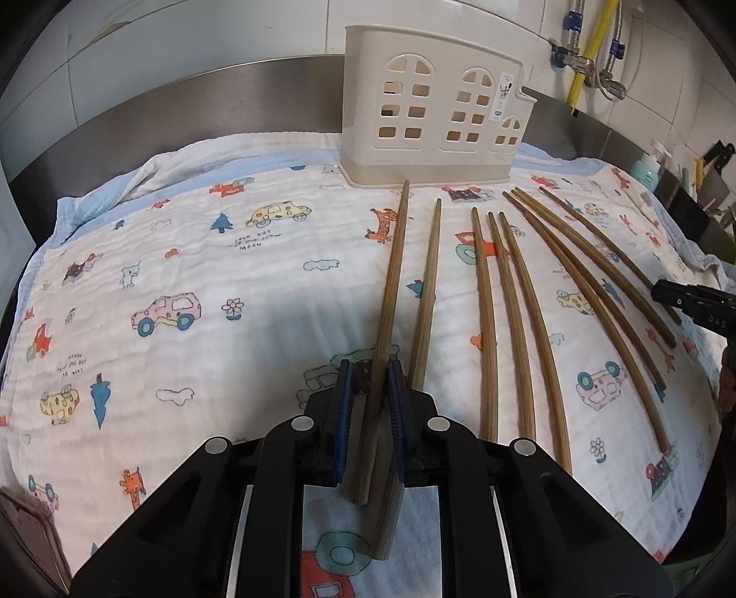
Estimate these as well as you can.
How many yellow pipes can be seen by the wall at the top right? There is one yellow pipe.
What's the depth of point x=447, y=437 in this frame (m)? 0.068 meters.
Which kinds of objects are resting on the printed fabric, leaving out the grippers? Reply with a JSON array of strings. ["wooden chopsticks", "cream plastic basket"]
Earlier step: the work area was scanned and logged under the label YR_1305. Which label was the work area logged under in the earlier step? The label YR_1305
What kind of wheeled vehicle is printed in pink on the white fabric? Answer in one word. Car
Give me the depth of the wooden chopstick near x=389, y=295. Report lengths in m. 0.157 meters.
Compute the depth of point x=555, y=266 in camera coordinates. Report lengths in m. 0.192 meters.
